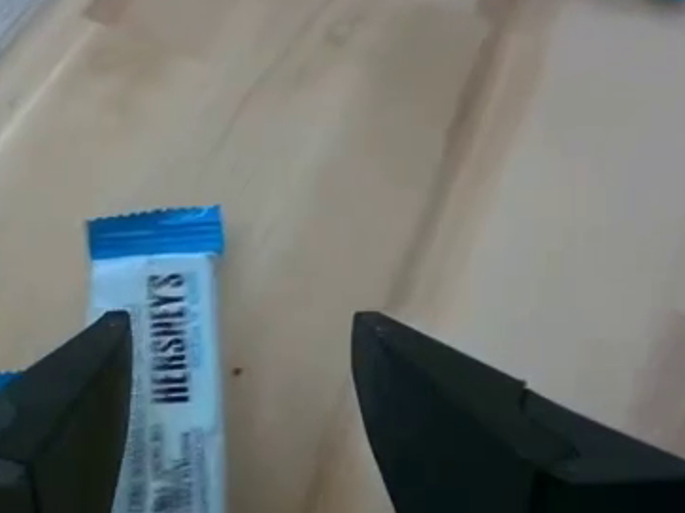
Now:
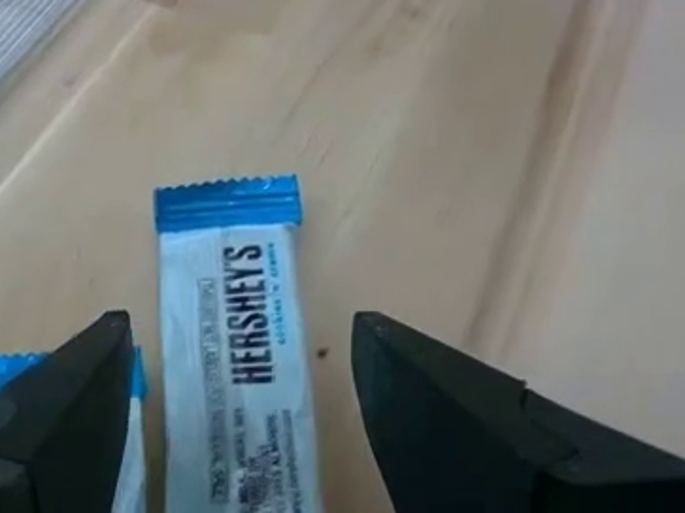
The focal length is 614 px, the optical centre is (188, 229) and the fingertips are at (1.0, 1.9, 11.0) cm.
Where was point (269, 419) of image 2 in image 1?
[183, 435]
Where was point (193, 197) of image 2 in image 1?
[122, 226]
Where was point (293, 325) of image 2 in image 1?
[209, 349]
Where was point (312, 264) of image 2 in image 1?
[230, 291]
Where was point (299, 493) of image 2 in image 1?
[207, 502]
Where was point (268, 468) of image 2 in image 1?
[181, 480]
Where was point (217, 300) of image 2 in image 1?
[142, 325]
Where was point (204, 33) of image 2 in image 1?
[142, 54]
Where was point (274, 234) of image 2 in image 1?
[196, 263]
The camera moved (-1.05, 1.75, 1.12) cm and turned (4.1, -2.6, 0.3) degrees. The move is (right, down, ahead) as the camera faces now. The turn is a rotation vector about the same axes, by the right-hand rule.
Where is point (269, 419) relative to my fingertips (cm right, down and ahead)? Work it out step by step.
Match in image 1: (183, 435)
Lens distortion: small
Without the rotation = (183, 435) rotated by (-4.1, 2.6, -0.3) degrees = (212, 485)
Shift in y = 485 - 419 = 66 px
Pixels from centre = 485 - 229 = 256 px
Depth = (focal length × move down - pixels from centre × move ahead) / shift = (614 × 1.75 - 256 × 1.12) / 66 = (1074.5 - 286.72) / 66 = 787.78 / 66 = 11.9 cm
Right of the camera = (x - centre x) × depth / focal length = (269 - 188) × 11.9 / 614 = 1.6 cm
Down from the camera = (y - centre y) × depth / focal length = (419 - 229) × 11.9 / 614 = 3.7 cm
From the fingertips = (right, down, depth) - fingertips = (1.6, 3.7, 11.9) - (1.0, 1.9, 11.0) = (0.6, 1.8, 0.9) cm
Would closing now pinch that exact spot? no
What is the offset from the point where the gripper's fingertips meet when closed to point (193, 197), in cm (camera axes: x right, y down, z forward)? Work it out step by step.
Match in image 1: (122, 226)
Lens distortion: small
Without the rotation = (122, 226) rotated by (-4.1, 2.6, -0.3) degrees = (150, 270)
Shift in y = 270 - 197 = 73 px
Pixels from centre = 270 - 229 = 41 px
Depth = (focal length × move down - pixels from centre × move ahead) / shift = (614 × 1.75 - 41 × 1.12) / 73 = (1074.5 - 45.92) / 73 = 1028.58 / 73 = 14.1 cm
Right of the camera = (x - centre x) × depth / focal length = (193 - 188) × 14.1 / 614 = 0.1 cm
Down from the camera = (y - centre y) × depth / focal length = (197 - 229) × 14.1 / 614 = -0.7 cm
From the fingertips = (right, down, depth) - fingertips = (0.1, -0.7, 14.1) - (1.0, 1.9, 11.0) = (-0.9, -2.6, 3.1) cm
Would closing now pinch that exact spot? no
